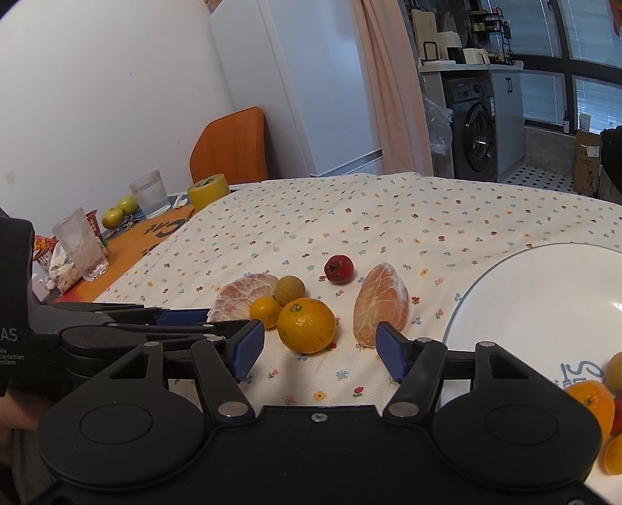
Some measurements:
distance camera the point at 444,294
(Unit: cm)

Around 20.1 centimetres.

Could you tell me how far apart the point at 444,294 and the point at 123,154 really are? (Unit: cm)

I get 132.5 centimetres.

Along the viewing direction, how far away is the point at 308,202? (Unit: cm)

Roughly 41.7 centimetres from the viewpoint.

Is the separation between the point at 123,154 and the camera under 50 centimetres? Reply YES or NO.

NO

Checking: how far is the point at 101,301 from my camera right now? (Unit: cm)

Close to 32.6 centimetres.

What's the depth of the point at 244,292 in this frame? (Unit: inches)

The camera is 9.2 inches from the point at 244,292.

